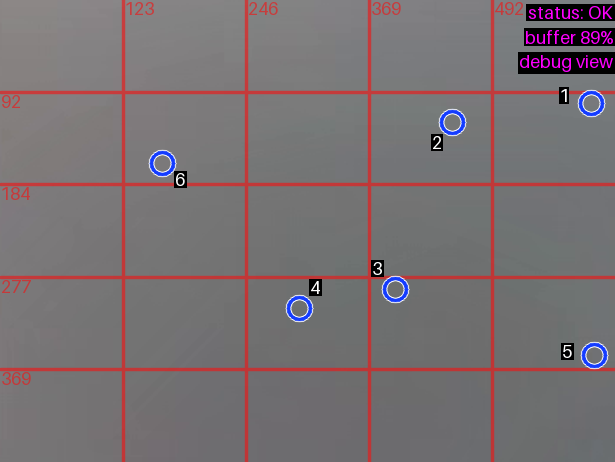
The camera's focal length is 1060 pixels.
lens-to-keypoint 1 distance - 52 centimetres
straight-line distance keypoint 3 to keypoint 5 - 11 centimetres
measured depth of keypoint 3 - 48 centimetres
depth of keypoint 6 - 45 centimetres
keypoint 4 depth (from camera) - 46 centimetres
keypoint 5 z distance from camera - 51 centimetres
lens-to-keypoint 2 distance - 50 centimetres
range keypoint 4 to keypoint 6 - 9 centimetres
